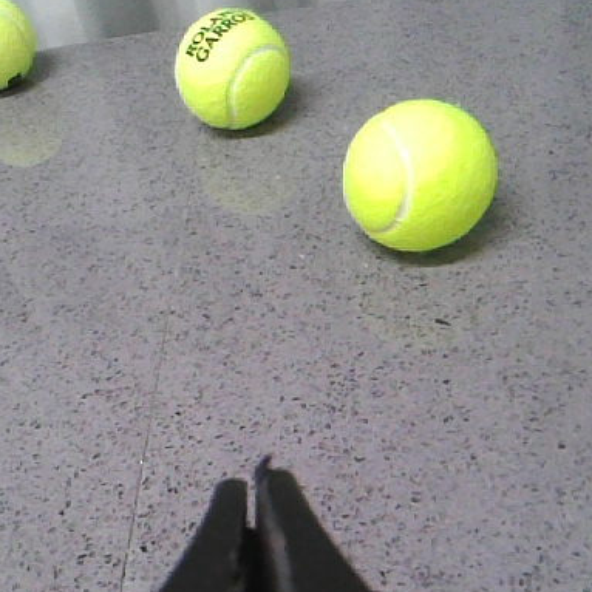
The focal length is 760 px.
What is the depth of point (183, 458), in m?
0.295
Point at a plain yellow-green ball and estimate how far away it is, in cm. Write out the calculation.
Position in the image: (421, 164)
Opposite edges: (343, 175), (496, 175)
Apparent size = 496 - 343 = 153 px
Real size: about 6.5 cm
Depth = focal length * real size / apparent size = 760 * 6.5 / 153 = 32.3 cm
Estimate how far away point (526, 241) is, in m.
0.352
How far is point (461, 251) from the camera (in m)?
0.355
